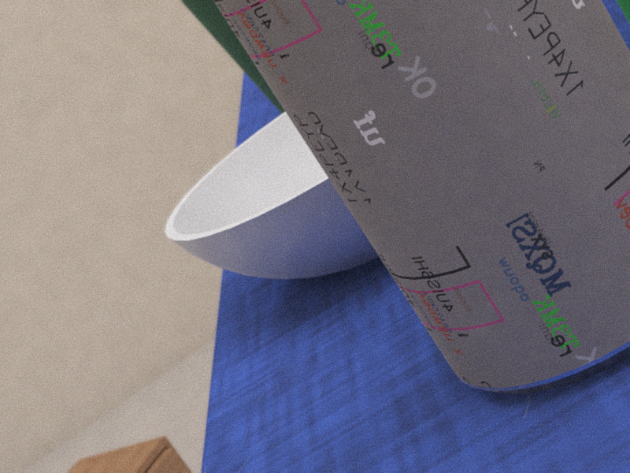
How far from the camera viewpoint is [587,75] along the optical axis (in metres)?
0.250

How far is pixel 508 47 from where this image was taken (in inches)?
9.56

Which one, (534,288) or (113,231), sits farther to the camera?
(113,231)

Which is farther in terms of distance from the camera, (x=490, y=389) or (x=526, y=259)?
(x=490, y=389)

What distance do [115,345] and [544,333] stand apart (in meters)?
3.154

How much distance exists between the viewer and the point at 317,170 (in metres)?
0.469

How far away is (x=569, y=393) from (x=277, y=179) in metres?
0.218

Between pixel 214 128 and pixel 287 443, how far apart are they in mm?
3013

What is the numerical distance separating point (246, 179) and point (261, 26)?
21.4cm

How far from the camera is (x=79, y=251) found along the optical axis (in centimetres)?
329.4

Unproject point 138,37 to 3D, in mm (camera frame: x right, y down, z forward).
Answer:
(-428, -481, 3231)

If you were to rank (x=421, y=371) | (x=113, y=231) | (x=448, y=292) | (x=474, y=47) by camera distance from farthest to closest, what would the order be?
(x=113, y=231) → (x=421, y=371) → (x=448, y=292) → (x=474, y=47)

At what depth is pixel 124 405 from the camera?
335.5cm

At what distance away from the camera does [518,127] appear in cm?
24.6

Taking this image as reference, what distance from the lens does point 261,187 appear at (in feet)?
1.524

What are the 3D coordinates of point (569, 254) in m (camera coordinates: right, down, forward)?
(0.048, 0.003, 0.253)

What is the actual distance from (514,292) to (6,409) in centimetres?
320.1

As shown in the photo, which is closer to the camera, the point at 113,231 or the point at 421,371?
the point at 421,371

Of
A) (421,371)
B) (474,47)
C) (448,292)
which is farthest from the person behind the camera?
(421,371)

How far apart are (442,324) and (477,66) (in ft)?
0.189

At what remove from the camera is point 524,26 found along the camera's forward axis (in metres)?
0.244

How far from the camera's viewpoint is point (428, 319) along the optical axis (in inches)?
10.91

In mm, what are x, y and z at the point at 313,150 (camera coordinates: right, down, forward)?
(0, -17, 271)
